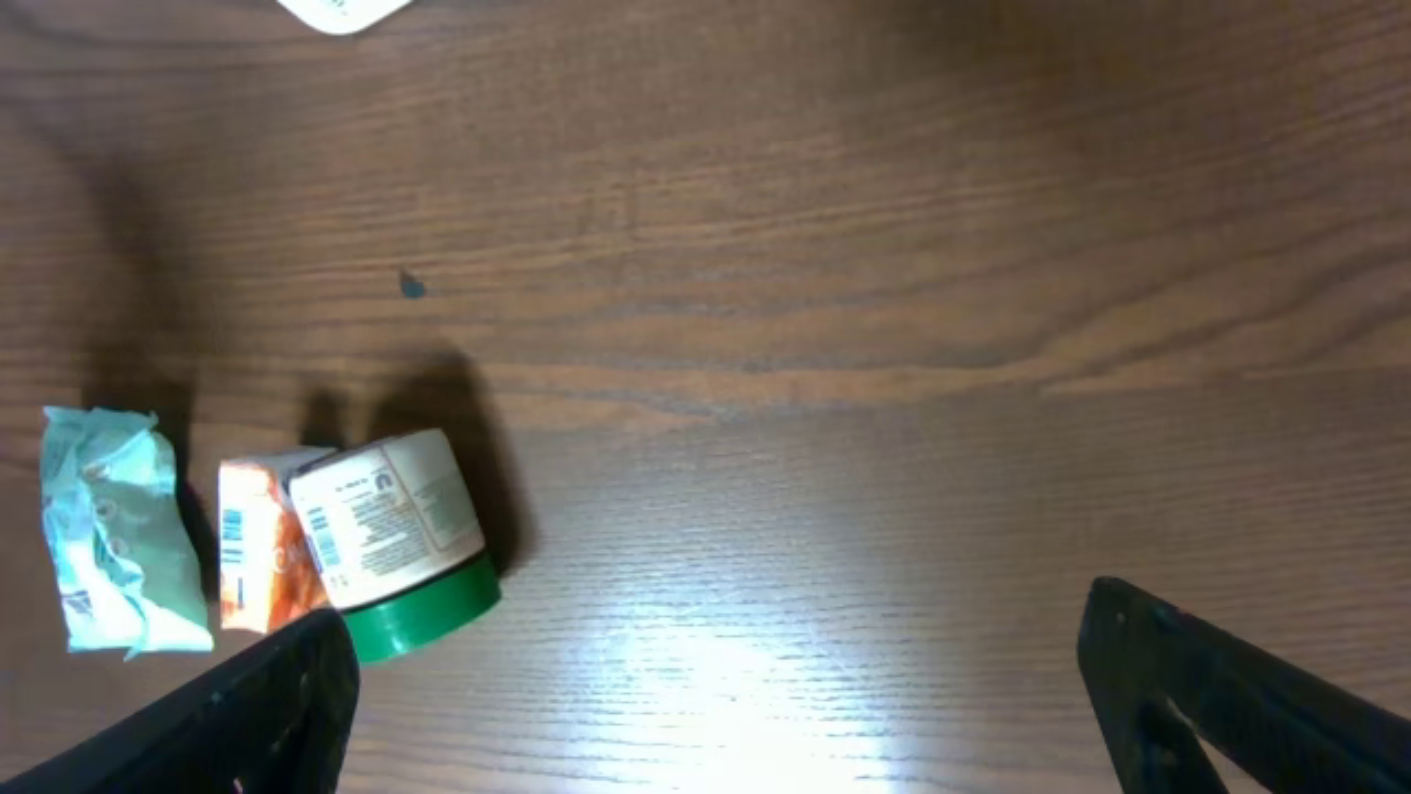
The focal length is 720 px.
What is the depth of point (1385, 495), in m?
0.28
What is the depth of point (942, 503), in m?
0.31
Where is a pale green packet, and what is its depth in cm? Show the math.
Pixel: (115, 532)
Edge pixels: (93, 410), (143, 652)
Size in pixels = √((143 − 93)² + (652 − 410)²) = 247 px
Physical size ≈ 12.3 cm
Depth = focal length × physical size / size in pixels = 720 × 12.3 / 247 = 35.9 cm
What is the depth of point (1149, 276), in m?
0.29
